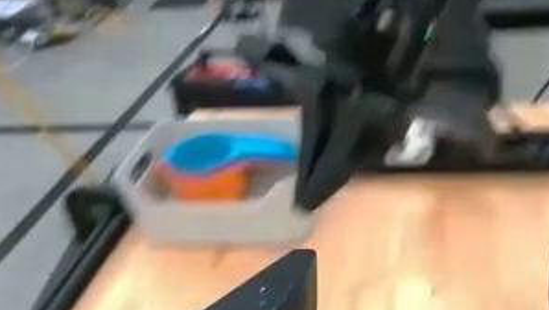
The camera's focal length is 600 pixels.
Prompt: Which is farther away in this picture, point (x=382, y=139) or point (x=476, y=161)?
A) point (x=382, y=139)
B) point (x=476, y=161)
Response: B

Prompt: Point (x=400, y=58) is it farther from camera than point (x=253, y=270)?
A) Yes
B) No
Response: B

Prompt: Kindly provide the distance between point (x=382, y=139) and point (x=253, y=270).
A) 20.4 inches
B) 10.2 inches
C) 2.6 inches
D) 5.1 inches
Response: B

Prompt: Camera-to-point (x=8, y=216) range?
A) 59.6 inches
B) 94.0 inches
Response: B

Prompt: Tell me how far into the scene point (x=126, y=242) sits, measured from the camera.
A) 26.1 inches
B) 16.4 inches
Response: A

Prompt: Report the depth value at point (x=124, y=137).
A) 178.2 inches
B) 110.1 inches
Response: B

